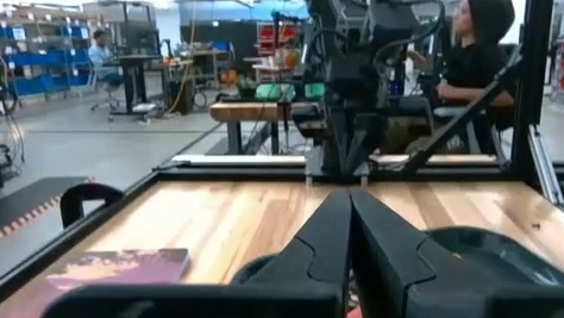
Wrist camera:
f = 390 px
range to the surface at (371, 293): 8 cm
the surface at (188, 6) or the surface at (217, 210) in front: The surface at (217, 210)
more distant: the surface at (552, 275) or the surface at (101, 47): The surface at (101, 47)
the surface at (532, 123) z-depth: 68 cm
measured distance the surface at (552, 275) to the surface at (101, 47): 589 cm
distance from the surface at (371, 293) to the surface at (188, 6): 576 cm
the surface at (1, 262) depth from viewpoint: 216 cm
